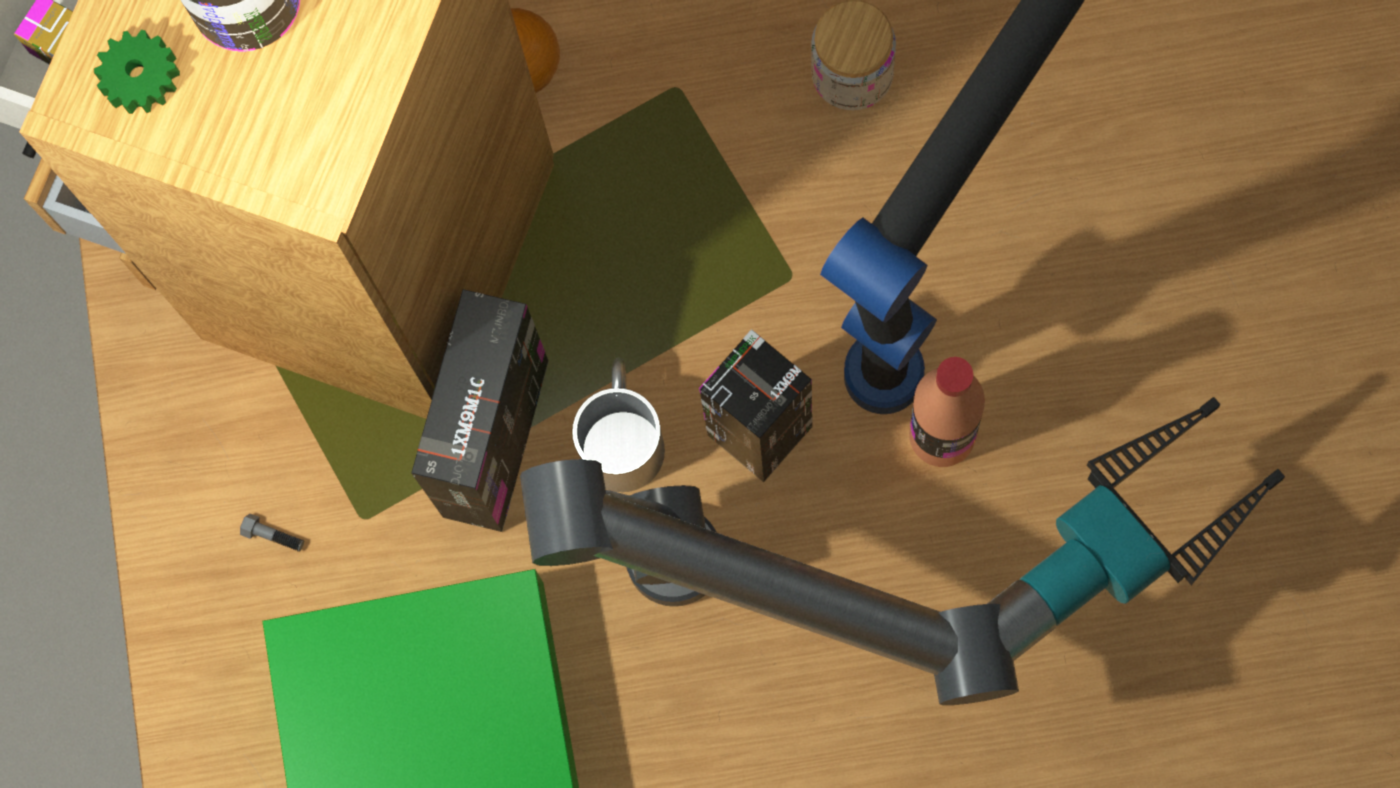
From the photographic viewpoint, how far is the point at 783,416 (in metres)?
2.32

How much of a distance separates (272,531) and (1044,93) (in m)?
0.81

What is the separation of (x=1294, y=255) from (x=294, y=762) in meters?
1.00

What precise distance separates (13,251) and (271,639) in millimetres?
1234

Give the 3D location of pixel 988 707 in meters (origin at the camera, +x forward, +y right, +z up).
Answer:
(2.423, 0.254, -0.276)

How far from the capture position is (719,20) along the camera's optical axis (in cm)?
258.1

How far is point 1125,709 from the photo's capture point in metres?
2.42

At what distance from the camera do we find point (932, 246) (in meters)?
2.52

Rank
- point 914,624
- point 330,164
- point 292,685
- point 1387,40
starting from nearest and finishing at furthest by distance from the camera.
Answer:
point 330,164
point 914,624
point 292,685
point 1387,40

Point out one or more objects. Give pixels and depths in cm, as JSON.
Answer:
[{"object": "mug", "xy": [620, 434], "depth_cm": 248.9}, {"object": "gear", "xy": [131, 59], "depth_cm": 194.6}]

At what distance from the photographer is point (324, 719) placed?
7.767 feet

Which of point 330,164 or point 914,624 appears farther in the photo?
point 914,624

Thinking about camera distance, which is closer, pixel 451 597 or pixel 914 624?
pixel 914 624

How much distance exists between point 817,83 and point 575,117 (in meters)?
0.23

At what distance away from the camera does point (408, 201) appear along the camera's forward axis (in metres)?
2.07

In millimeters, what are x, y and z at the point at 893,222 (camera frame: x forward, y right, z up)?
(2058, 145, 128)

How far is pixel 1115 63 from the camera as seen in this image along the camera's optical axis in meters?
2.56

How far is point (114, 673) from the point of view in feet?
10.89
